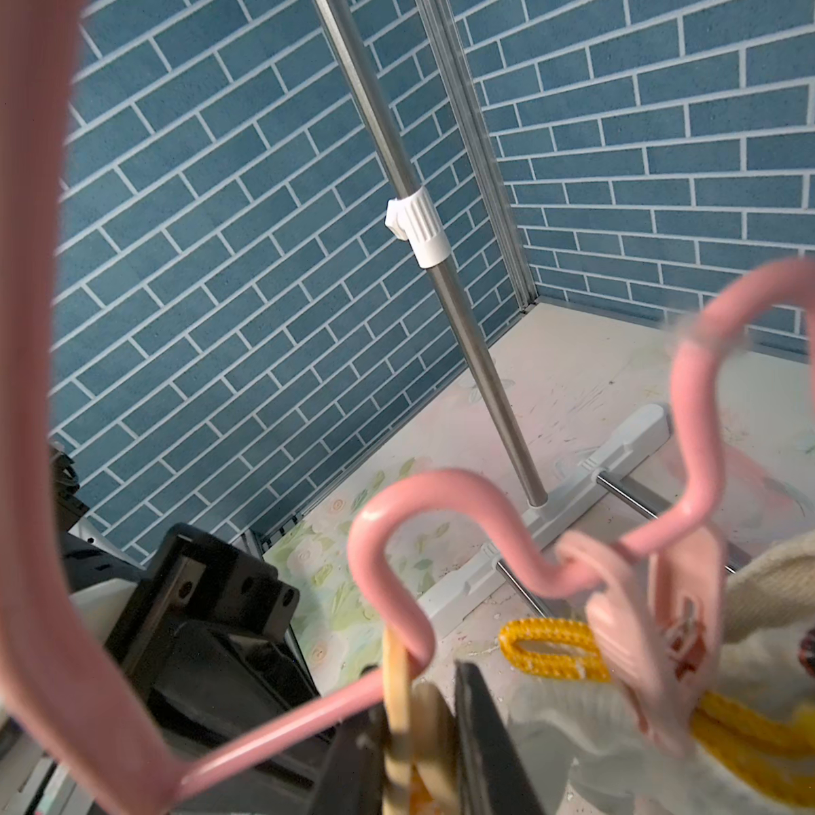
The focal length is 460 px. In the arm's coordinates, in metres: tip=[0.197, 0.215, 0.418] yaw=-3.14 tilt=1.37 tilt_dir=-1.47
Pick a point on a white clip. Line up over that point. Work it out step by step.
White clip: at (413, 222)
Spot straight below the gripper: (411, 683)
Error right in the picture ≈ -0.005 m
Error up in the picture ≈ 0.320 m
Picture right, in the arm's axes = (cos(yaw), sin(yaw)) = (cos(-3.14), sin(-3.14)) = (-1.000, -0.002)
Picture up, in the arm's axes = (-sin(yaw), cos(yaw)) = (0.002, -1.000)
Move = error right × picture right + error up × picture up = -0.005 × (-1.000, -0.002) + 0.320 × (0.002, -1.000) = (0.006, -0.320) m
Target = tip + move = (0.197, 0.215) + (0.006, -0.320) = (0.203, -0.105) m
Distance to move = √(0.006² + (-0.320)²) = 0.320 m
Lined up before the move (within 0.02 m)? 0.320 ≥ 0.02, so no
